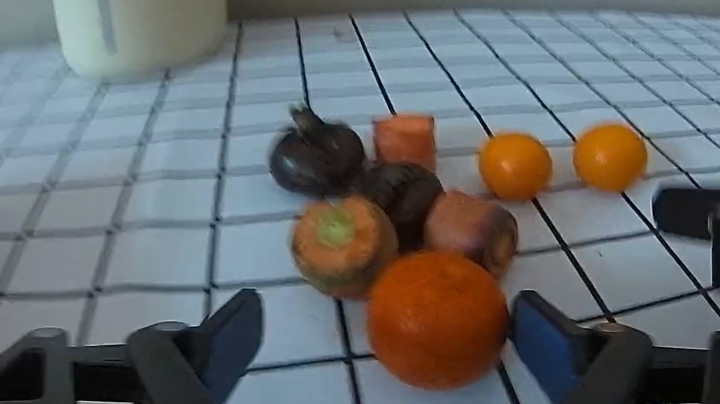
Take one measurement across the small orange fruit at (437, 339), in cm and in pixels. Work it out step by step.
Real size ≈ 3.7 cm
Endpoints: (437, 251), (437, 389)
Apparent size = 389 − 251 = 138 px
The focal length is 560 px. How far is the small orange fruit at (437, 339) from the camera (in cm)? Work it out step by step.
Depth = focal length × real size / apparent size = 560 × 3.7 / 138 = 15.0 cm
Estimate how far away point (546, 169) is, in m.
0.24
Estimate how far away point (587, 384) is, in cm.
7.9
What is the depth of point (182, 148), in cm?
28.9
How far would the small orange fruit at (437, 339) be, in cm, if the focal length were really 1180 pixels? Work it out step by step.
Depth = focal length × real size / apparent size = 1180 × 3.7 / 138 = 31.6 cm
